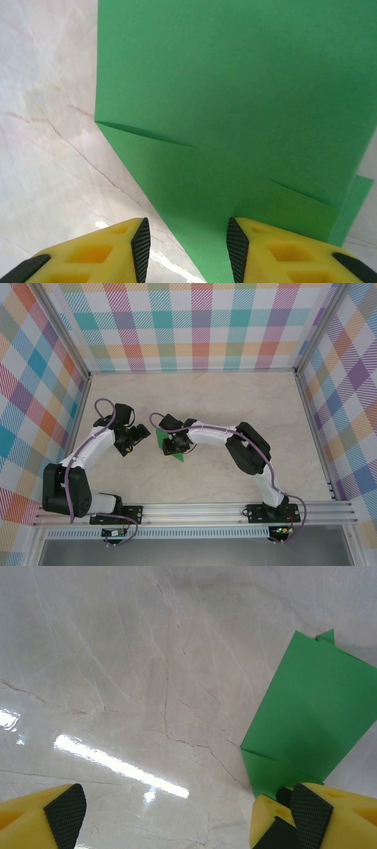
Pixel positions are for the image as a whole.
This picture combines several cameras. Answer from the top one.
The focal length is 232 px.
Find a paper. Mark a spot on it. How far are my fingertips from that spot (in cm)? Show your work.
Where the fingertips would meet: at (189, 229), depth ~ 9.3 cm
Paper: at (235, 88), depth ~ 8.0 cm
Ahead = object depth - fingertip depth = 8.0 - 9.3 = -1.3 cm
Right of the fingertips ~ 1.6 cm
Down from the fingertips ~ -5.3 cm
Total distance = sqrt(ahead**2 + right**2 + down**2) = sqrt((-1.3)**2 + 1.6**2 + (-5.3)**2) = 5.7 cm
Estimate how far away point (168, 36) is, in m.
0.082
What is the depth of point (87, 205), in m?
0.114
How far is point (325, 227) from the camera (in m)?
0.081
